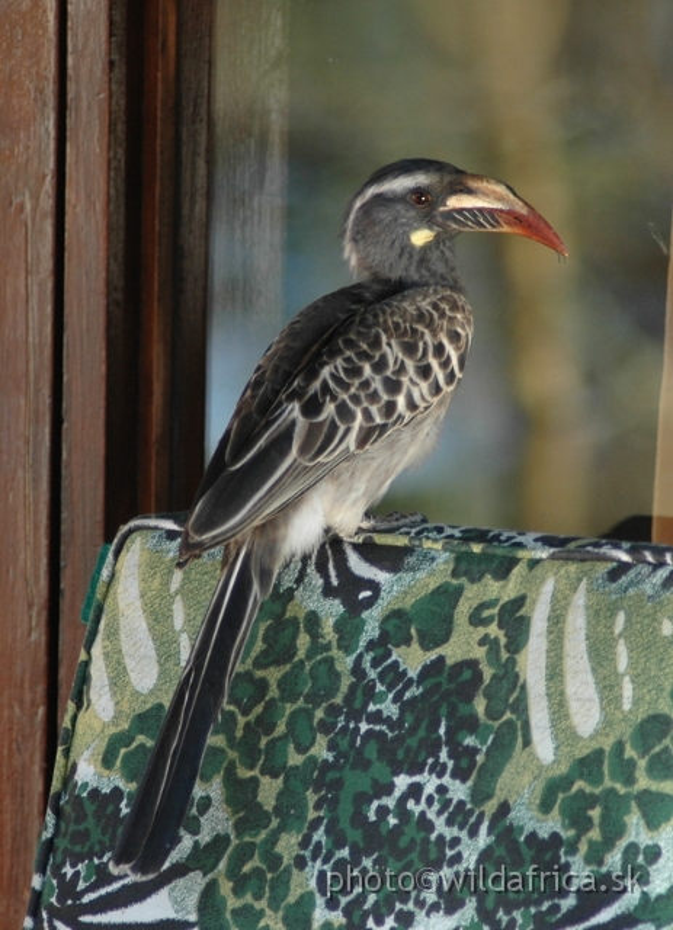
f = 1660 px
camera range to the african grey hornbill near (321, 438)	90.3 cm.
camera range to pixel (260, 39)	114.7 cm.
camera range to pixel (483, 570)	80.7 cm.
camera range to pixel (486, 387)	126.4 cm.
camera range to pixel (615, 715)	75.7 cm.
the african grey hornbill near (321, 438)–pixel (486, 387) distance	38.3 cm.
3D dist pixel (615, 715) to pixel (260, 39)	59.1 cm.
